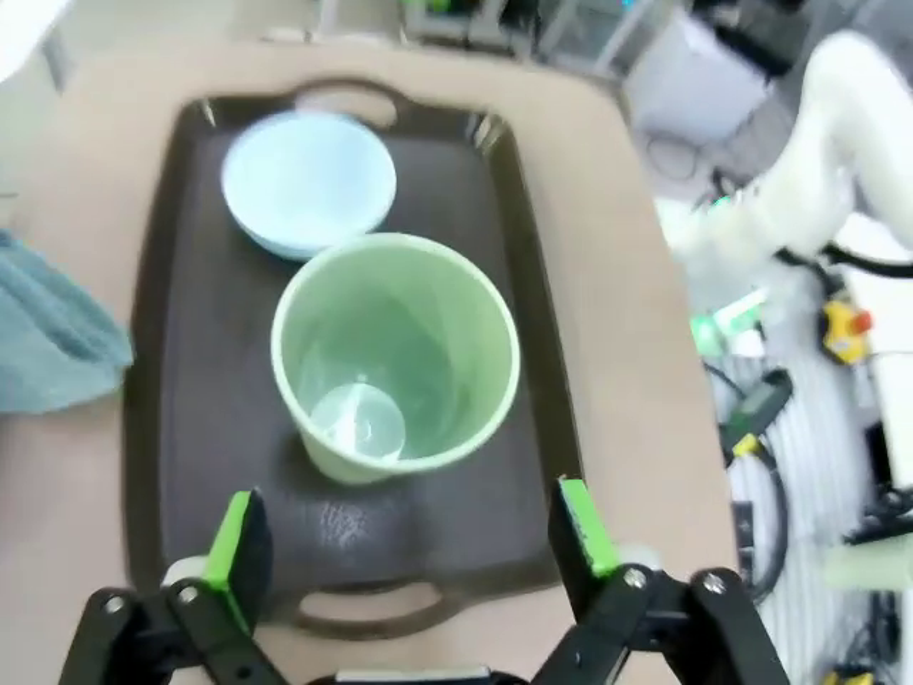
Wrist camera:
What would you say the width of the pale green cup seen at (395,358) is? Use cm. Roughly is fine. In reality, the pale green cup seen at (395,358) is 9 cm wide.
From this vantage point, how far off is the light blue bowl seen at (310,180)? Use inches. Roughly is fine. The light blue bowl seen at (310,180) has a depth from the camera of 14 in.
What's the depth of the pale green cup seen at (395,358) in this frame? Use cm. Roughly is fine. Along the camera's viewing axis, the pale green cup seen at (395,358) is 30 cm out.
